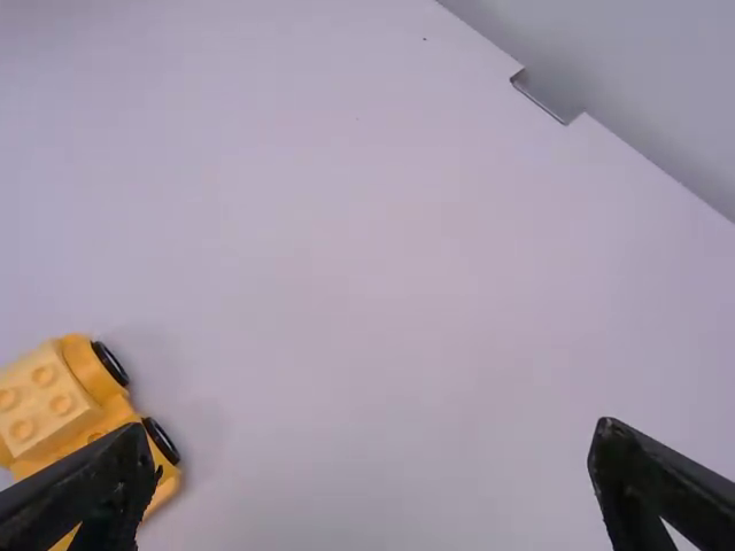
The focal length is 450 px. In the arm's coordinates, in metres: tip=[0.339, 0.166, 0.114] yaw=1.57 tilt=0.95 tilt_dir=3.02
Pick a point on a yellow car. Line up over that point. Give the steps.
Yellow car: at (87, 365)
Where the gripper would land: (326, 487)
Gap right in the image ≈ -0.113 m
Gap up in the image ≈ 0.049 m
Image right, in the arm's axes = (cos(yaw), sin(yaw)) = (cos(1.57), sin(1.57)) = (0.001, 1.000)
Image up, in the arm's axes = (-sin(yaw), cos(yaw)) = (-1.000, 0.001)
Move = gap right × image right + gap up × image up = -0.113 × (0.001, 1.000) + 0.049 × (-1.000, 0.001) = (-0.049, -0.113) m
Target = tip + move = (0.339, 0.166) + (-0.049, -0.113) = (0.290, 0.053) m
Distance to move = √((-0.049)² + (-0.113)²) = 0.123 m
Lined up already (within 0.02 m)? 0.123 ≥ 0.02, so no
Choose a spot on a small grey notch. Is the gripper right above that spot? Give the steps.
Small grey notch: at (542, 102)
Where the gripper would land: (326, 487)
Gap right in the image ≈ 0.172 m
Gap up in the image ≈ 0.297 m
Image right, in the arm's axes = (cos(yaw), sin(yaw)) = (cos(1.57), sin(1.57)) = (0.001, 1.000)
Image up, in the arm's axes = (-sin(yaw), cos(yaw)) = (-1.000, 0.001)
Move = gap right × image right + gap up × image up = 0.172 × (0.001, 1.000) + 0.297 × (-1.000, 0.001) = (-0.297, 0.172) m
Target = tip + move = (0.339, 0.166) + (-0.297, 0.172) = (0.042, 0.338) m
Distance to move = √((-0.297)² + 0.172²) = 0.343 m
Lined up (within 0.02 m)? 0.343 ≥ 0.02, so no
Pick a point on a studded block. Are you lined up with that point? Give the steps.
Studded block: at (40, 402)
Where the gripper would land: (326, 487)
Gap right in the image ≈ -0.125 m
Gap up in the image ≈ 0.030 m
Image right, in the arm's axes = (cos(yaw), sin(yaw)) = (cos(1.57), sin(1.57)) = (0.001, 1.000)
Image up, in the arm's axes = (-sin(yaw), cos(yaw)) = (-1.000, 0.001)
Move = gap right × image right + gap up × image up = -0.125 × (0.001, 1.000) + 0.030 × (-1.000, 0.001) = (-0.030, -0.125) m
Target = tip + move = (0.339, 0.166) + (-0.030, -0.125) = (0.309, 0.041) m
Distance to move = √((-0.030)² + (-0.125)²) = 0.129 m
Lined up (within 0.02 m)? 0.129 ≥ 0.02, so no
